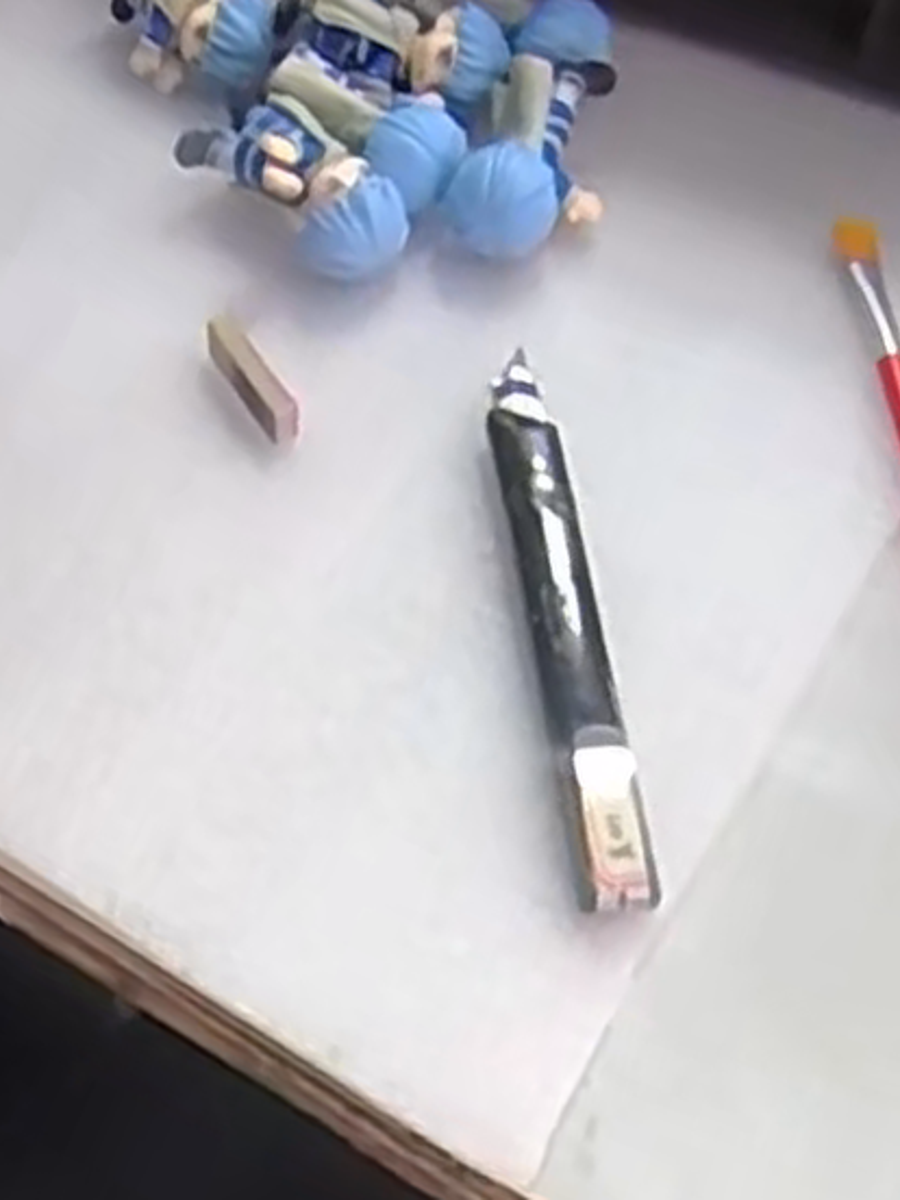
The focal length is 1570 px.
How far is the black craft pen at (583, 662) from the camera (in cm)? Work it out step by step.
Edge pixels: (509, 358), (625, 911)
Real size across the view ≈ 11.7 cm
Size in the image = sqrt((625 - 509)^2 + (911 - 358)^2) = 565 px
Distance from the camera = focal length * real size / size in the image = 1570 * 11.7 / 565 = 32.5 cm
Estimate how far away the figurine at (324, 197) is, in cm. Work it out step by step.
Edge pixels: (192, 129), (377, 276)
Real size across the view ≈ 5.9 cm
Size in the image = sqrt((377 - 192)^2 + (276 - 129)^2) = 236 px
Distance from the camera = focal length * real size / size in the image = 1570 * 5.9 / 236 = 39.2 cm
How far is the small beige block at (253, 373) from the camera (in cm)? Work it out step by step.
Edge pixels: (209, 320), (296, 439)
Real size across the view ≈ 3.5 cm
Size in the image = sqrt((296 - 209)^2 + (439 - 320)^2) = 147 px
Distance from the camera = focal length * real size / size in the image = 1570 * 3.5 / 147 = 37.4 cm
